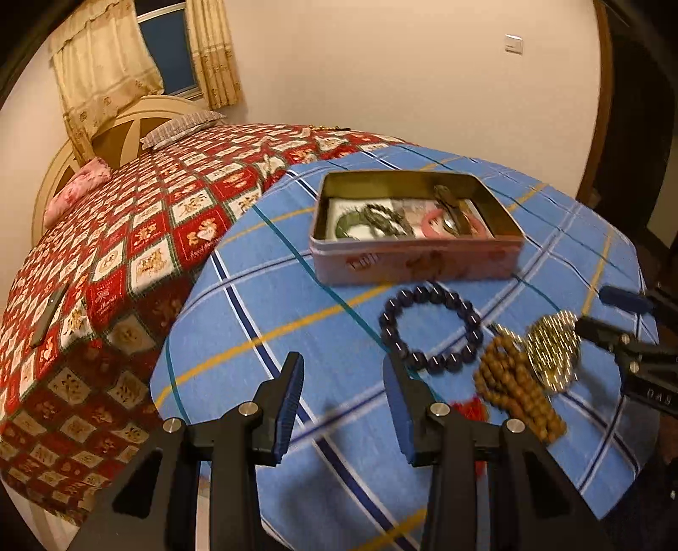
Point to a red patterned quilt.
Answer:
(127, 254)

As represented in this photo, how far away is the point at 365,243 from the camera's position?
0.20 meters

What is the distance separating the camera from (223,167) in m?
0.51

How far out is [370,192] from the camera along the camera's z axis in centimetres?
31.8

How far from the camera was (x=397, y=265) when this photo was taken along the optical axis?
21.3 cm

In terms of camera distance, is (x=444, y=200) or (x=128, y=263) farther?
(x=128, y=263)

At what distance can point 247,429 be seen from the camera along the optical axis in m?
0.07

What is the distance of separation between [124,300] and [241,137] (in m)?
0.79

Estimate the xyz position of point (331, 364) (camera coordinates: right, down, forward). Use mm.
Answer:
(-7, 49, 172)

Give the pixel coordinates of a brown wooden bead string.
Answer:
(515, 384)

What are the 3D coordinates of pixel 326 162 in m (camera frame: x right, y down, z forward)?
(-0.024, -0.213, 0.393)

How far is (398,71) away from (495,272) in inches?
59.56

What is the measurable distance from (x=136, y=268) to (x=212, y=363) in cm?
26.3

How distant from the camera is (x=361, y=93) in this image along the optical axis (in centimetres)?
134.2

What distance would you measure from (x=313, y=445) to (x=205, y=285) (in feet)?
0.59

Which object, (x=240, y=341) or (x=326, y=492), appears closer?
(x=326, y=492)

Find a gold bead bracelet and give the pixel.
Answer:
(553,350)

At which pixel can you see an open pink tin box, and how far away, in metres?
(418, 257), 0.205 metres

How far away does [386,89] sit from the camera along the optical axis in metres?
1.20

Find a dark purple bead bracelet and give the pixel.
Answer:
[430,329]

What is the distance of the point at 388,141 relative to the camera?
0.56 m
